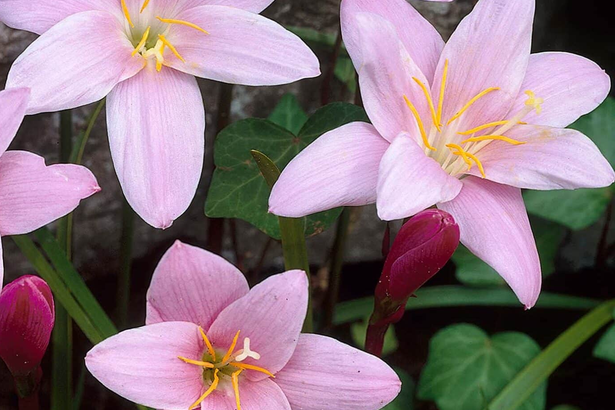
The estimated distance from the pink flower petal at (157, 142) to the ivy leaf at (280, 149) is 2.2 inches.
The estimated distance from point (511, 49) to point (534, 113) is 0.5 inches.
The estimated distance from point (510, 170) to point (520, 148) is 0.2 inches.
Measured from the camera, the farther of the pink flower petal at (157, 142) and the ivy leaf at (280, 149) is the ivy leaf.
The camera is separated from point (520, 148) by 9.9 inches.
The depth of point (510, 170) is 9.8 inches.
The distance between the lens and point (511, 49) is 10.0 inches.
